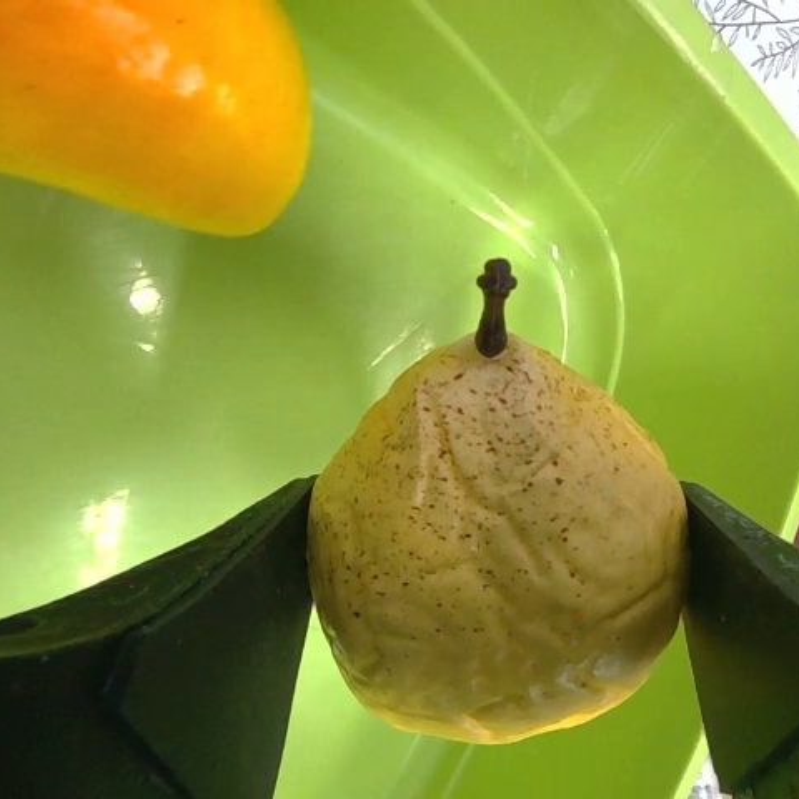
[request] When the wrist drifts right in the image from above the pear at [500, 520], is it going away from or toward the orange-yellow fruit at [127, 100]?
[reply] away from
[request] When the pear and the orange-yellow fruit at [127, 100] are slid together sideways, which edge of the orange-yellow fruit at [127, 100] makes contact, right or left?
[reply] right
